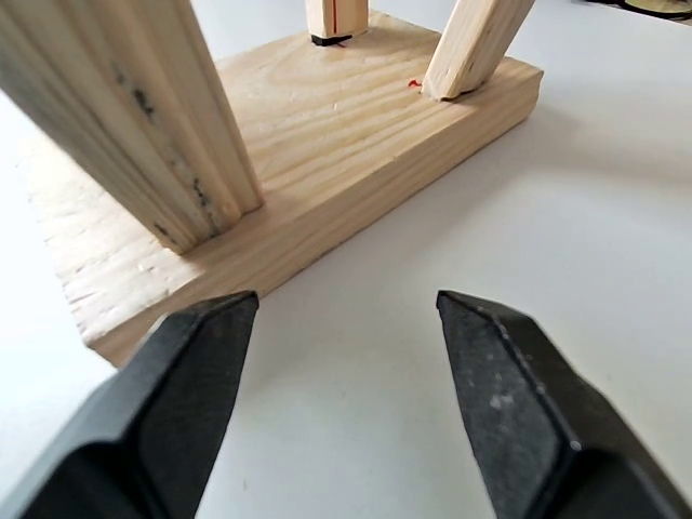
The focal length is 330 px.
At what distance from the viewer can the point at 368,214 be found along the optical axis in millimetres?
147

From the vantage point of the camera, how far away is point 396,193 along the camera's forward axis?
0.152 meters

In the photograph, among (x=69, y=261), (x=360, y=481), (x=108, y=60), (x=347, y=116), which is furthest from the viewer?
(x=347, y=116)

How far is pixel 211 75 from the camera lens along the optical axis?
8.6 centimetres

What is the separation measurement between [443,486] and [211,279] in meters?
0.095

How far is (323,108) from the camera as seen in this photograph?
0.169 metres

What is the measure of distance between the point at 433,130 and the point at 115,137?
12.5 centimetres

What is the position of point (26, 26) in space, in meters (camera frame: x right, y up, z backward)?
(-0.061, 0.048, -0.060)

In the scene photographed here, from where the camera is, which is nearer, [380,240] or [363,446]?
[363,446]

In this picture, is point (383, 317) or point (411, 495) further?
point (383, 317)

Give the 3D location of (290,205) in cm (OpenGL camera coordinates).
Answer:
(-2.1, 2.8, -12.6)

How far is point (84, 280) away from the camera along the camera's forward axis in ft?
0.357

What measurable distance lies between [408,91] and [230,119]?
0.115 meters

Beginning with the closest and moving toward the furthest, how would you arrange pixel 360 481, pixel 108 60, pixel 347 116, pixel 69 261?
pixel 108 60 < pixel 360 481 < pixel 69 261 < pixel 347 116

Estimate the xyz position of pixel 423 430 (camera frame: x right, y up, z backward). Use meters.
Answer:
(0.023, -0.046, -0.099)

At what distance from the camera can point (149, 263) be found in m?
0.112

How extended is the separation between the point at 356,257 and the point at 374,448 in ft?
0.237

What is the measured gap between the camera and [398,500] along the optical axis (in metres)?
0.089

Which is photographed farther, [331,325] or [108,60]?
[331,325]

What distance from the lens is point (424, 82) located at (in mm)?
169

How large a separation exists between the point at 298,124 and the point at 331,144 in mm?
25

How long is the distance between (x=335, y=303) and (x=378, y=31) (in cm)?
20.4

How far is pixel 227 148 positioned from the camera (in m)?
0.103
